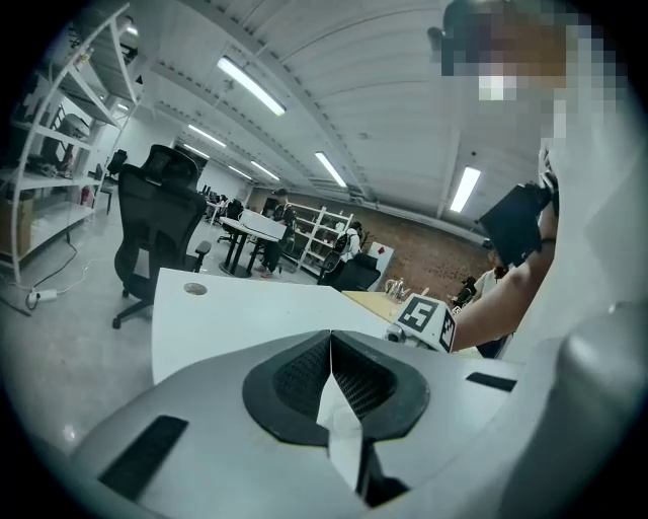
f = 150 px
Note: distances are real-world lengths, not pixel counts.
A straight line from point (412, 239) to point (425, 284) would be 114 cm long.
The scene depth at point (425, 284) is 320 cm.
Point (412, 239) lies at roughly 352 cm from the camera.
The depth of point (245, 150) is 387 cm.
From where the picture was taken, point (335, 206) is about 463 cm away.
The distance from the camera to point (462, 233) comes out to 281 cm.
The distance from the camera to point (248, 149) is 375 cm.
